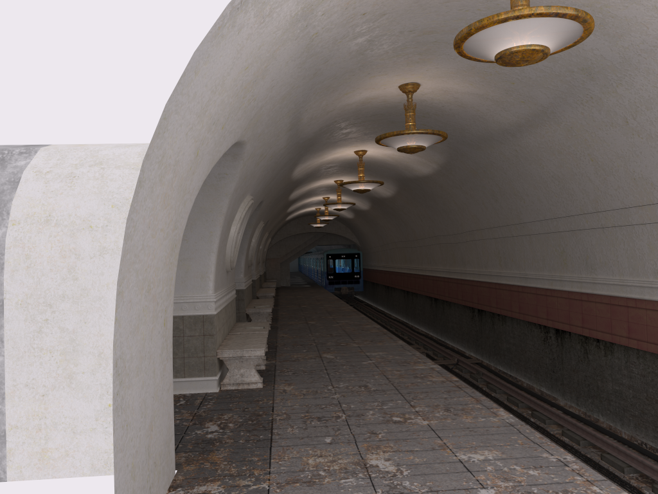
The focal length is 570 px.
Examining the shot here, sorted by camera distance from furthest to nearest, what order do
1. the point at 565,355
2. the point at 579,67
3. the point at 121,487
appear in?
1. the point at 565,355
2. the point at 579,67
3. the point at 121,487

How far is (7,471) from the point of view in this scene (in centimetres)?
438

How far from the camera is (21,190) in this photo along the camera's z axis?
4689 mm

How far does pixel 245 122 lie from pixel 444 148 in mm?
6604

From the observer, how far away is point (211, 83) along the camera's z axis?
3531mm

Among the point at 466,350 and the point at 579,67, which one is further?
the point at 466,350

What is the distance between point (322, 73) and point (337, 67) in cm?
23

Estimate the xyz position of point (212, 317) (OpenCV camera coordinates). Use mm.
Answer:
(-1471, 888, 7188)

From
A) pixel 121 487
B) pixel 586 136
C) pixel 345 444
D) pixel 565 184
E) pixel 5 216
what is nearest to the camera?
pixel 121 487

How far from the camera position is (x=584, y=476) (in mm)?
4143

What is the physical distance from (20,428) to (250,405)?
257cm

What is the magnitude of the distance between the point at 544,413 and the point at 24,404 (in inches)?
295

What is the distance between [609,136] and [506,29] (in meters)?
3.71

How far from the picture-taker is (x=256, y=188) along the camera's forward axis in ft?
30.6

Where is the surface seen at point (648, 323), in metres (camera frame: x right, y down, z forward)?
(4.15, 0.99, 7.40)

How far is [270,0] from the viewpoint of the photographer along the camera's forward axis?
3464 millimetres

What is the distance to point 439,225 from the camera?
52.0 feet

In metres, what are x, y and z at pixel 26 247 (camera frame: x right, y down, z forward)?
(-2.38, 0.00, 4.47)

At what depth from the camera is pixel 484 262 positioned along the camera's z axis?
13.2 m

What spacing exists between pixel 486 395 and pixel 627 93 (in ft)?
21.8

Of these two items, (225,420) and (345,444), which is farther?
(225,420)

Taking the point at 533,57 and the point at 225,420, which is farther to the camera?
the point at 225,420

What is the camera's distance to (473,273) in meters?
13.9
